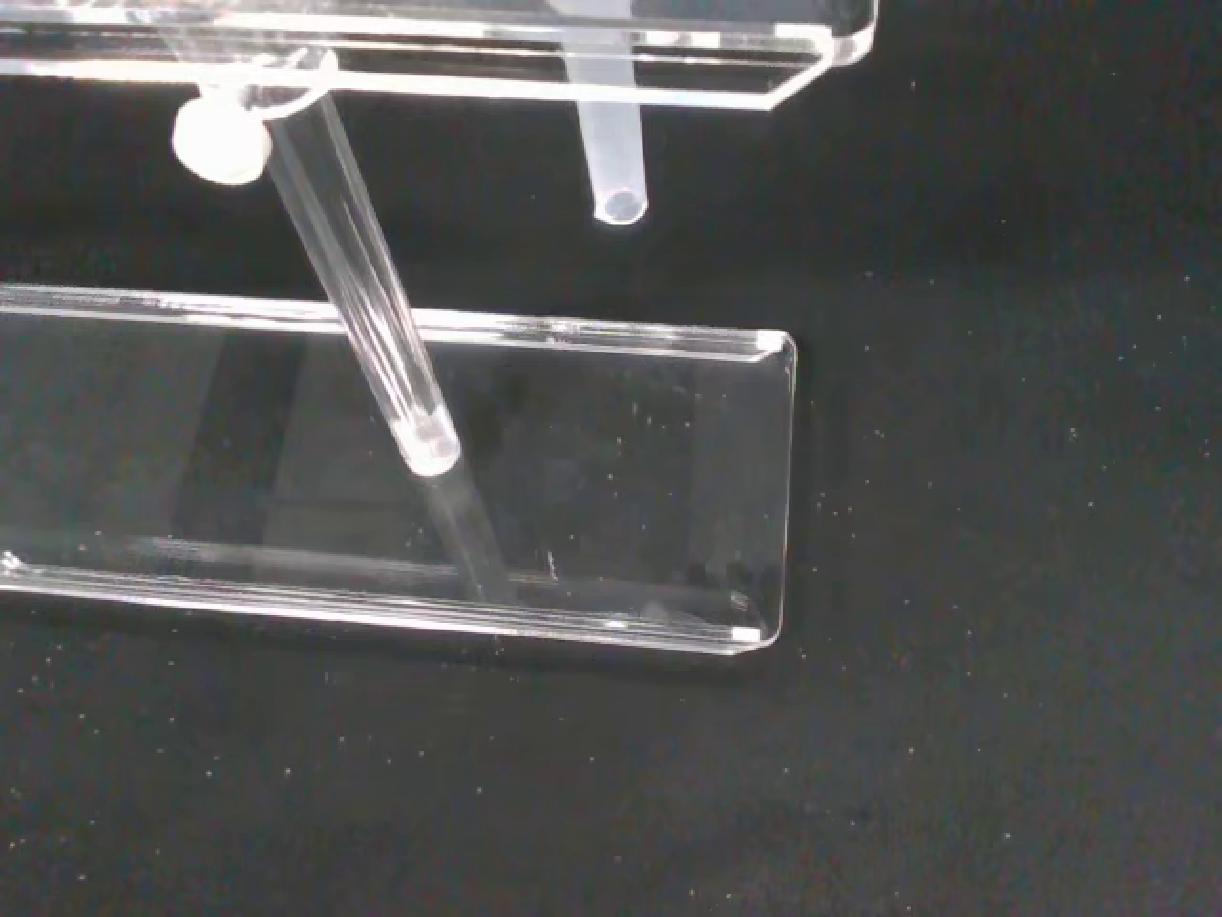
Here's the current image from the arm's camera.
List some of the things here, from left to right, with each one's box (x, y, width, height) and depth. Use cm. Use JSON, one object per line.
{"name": "clear acrylic rack", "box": [0, 0, 878, 655], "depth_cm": 33.1}
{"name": "white round cap", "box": [172, 96, 101, 89], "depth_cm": 18.3}
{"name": "translucent plastic tube", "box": [267, 96, 195, 380], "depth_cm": 22.2}
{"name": "translucent plastic tube", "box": [550, 0, 97, 225], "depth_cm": 20.3}

